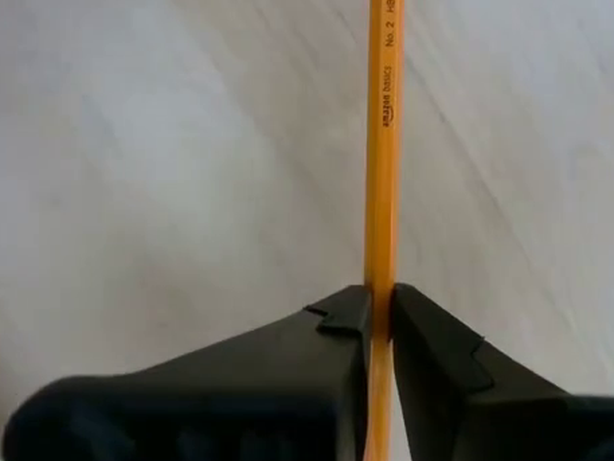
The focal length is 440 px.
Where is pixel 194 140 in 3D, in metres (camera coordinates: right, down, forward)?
(-0.032, -0.025, 0.124)

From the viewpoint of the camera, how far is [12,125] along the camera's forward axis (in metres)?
0.123

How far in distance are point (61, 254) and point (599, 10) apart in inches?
6.74

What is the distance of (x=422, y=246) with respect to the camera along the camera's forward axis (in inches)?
5.03

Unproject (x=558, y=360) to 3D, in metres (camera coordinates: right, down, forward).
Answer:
(0.078, 0.041, 0.132)

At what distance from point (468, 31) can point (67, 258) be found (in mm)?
132

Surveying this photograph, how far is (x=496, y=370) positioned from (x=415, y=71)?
8.9 cm

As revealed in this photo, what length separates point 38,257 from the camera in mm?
126

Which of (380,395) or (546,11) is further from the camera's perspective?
(546,11)

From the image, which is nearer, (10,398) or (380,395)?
(380,395)

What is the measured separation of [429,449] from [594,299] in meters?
0.089

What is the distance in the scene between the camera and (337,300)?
0.095 meters

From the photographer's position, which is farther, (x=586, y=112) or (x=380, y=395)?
(x=586, y=112)

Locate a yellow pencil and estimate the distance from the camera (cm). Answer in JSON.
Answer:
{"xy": [382, 148], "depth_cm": 9.3}

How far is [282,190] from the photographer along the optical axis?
0.126m

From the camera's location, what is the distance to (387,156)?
3.67 inches

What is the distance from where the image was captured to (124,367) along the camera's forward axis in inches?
5.09

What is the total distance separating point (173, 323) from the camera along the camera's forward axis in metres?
0.128
